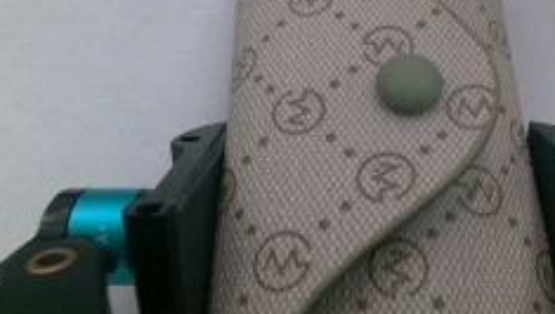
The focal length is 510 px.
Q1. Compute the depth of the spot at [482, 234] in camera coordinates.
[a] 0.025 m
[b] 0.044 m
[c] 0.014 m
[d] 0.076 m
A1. [d]

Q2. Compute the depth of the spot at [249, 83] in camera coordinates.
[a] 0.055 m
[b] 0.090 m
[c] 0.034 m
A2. [b]

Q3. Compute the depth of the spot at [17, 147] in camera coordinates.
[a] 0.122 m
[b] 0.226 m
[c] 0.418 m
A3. [a]

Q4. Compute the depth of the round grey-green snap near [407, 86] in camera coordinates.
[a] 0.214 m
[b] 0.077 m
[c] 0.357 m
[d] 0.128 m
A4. [b]

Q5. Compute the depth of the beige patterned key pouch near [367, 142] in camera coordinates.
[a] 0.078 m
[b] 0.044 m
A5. [a]

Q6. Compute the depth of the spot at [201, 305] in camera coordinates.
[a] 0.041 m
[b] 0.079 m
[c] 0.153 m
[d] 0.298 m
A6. [b]

